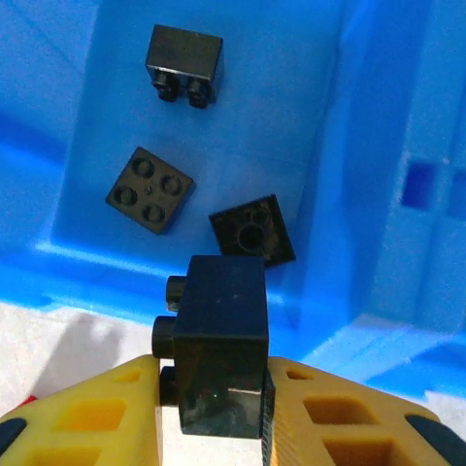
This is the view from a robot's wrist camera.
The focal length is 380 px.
How big is the black lego at (217, 340) along its longest side?
1) 5.6 inches
2) 1.7 inches
3) 3.1 inches
4) 0.9 inches
2

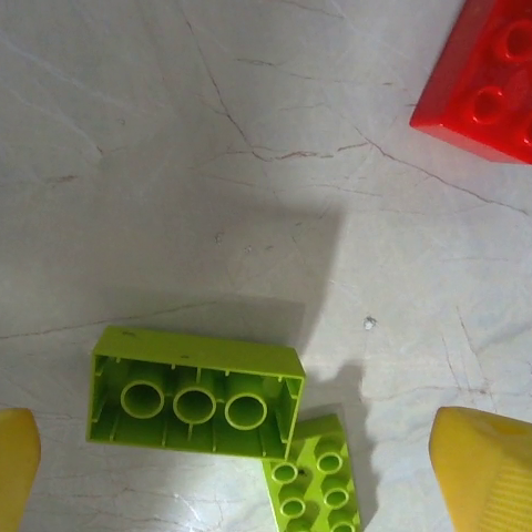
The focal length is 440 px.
How big is the upside-down lime green lego at (197, 394) along its longest side?
1) 2.5 inches
2) 7.3 inches
3) 4.2 inches
4) 1.4 inches
1

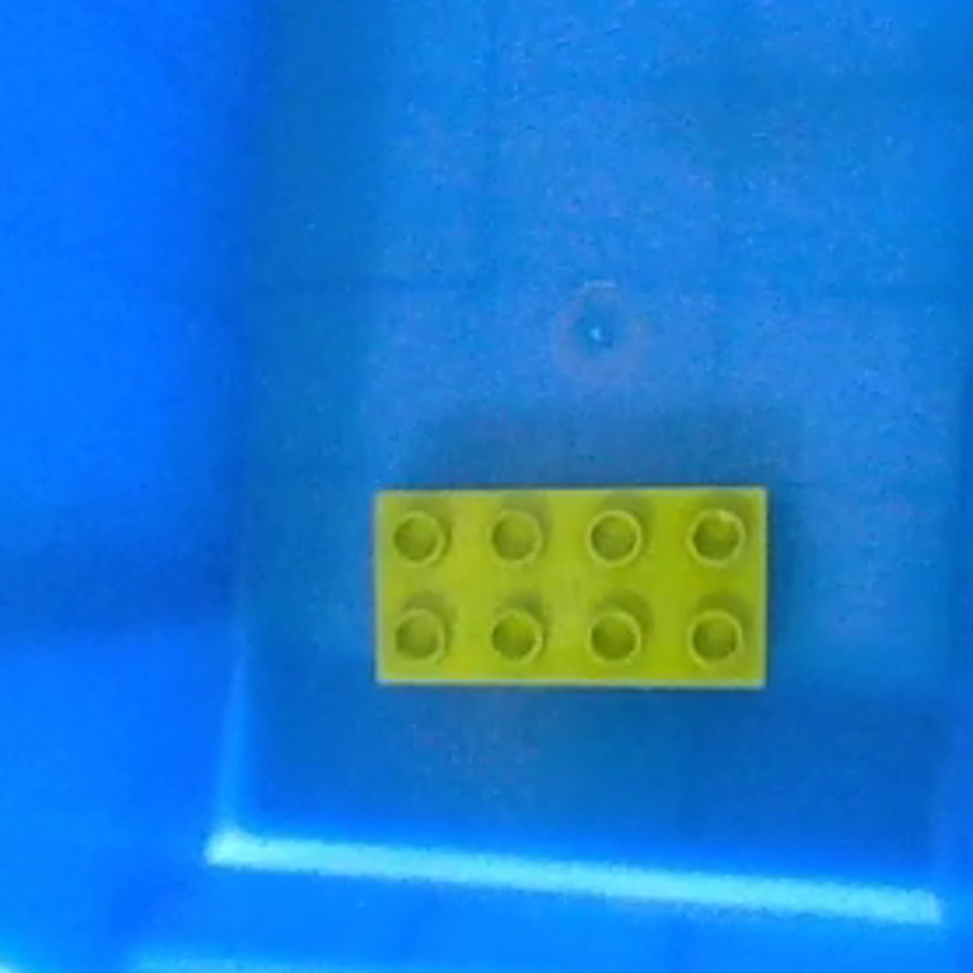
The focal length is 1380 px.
How big is the flat lime brick at (572, 586) along its longest side?
1) 1.2 inches
2) 0.6 inches
3) 0.3 inches
4) 2.5 inches
4

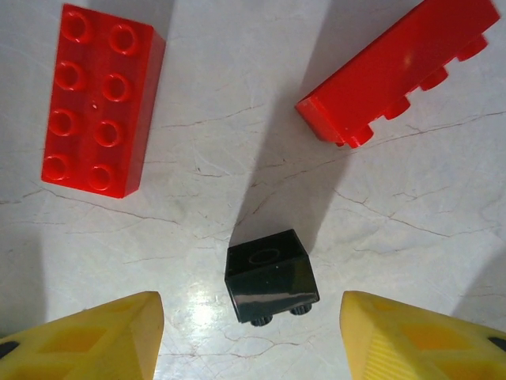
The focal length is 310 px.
How big is the flat red brick at (99, 98) along its longest side?
1) 2.4 inches
2) 4.1 inches
1

